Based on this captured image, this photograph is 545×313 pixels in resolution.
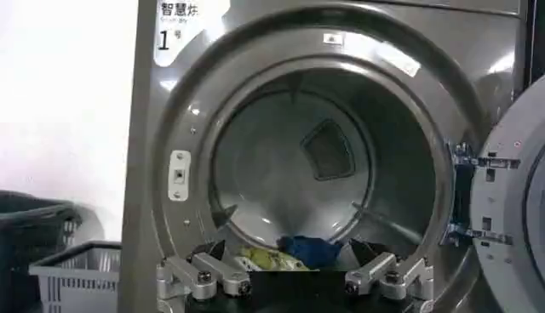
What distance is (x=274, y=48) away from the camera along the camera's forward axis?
0.222 meters

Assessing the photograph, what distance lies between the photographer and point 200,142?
211mm

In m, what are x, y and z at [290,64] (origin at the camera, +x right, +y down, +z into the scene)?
(0.016, -0.073, 0.221)

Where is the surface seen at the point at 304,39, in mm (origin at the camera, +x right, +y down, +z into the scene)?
(27, -93, 222)

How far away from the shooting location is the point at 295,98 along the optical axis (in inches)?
10.23

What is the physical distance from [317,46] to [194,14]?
0.325 ft

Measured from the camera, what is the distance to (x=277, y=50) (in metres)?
0.222

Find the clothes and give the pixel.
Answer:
(294, 253)

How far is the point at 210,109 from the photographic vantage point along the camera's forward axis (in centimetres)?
21.1

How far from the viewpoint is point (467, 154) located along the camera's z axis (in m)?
0.200

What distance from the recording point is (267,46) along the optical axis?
0.729ft

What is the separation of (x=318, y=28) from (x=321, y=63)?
2.9 cm

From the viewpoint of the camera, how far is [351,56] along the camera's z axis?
220 mm
